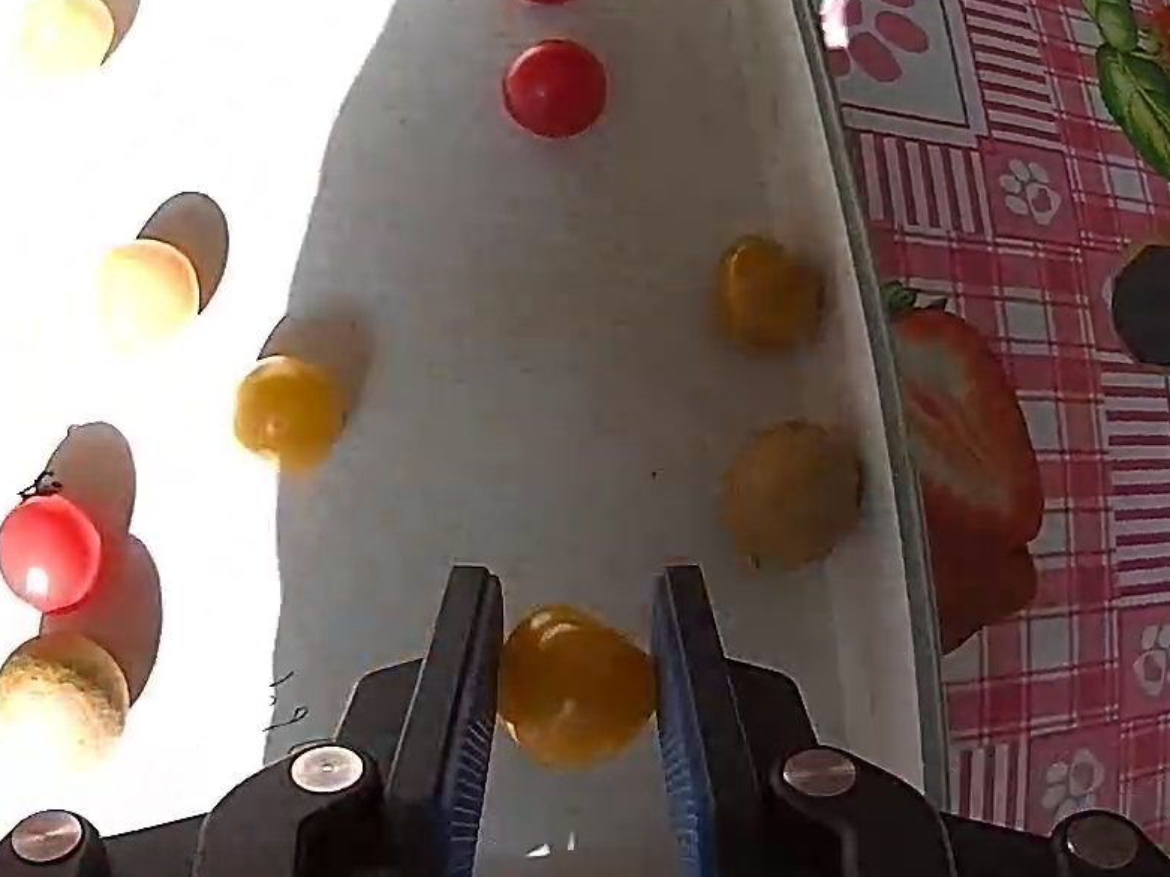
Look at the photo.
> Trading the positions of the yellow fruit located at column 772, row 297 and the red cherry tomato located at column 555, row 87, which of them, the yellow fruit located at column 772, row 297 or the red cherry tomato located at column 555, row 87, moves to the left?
the yellow fruit
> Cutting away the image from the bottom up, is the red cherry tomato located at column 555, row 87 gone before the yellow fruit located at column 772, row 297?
no
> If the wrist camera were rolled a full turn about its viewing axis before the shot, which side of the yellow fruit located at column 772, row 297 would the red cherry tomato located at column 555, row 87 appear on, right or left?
left
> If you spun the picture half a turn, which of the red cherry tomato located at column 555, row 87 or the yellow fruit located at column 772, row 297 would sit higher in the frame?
the yellow fruit
